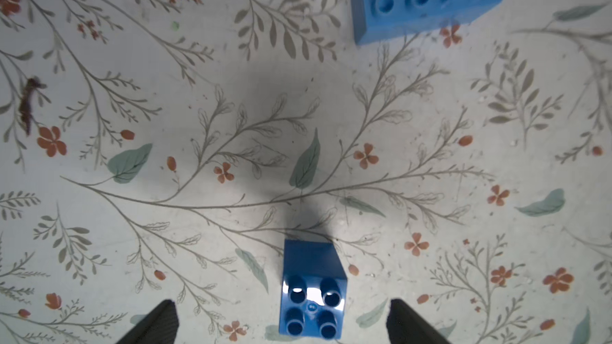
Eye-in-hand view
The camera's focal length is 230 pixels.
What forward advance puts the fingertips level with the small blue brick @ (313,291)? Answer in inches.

0.6 inches

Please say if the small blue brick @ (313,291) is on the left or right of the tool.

right

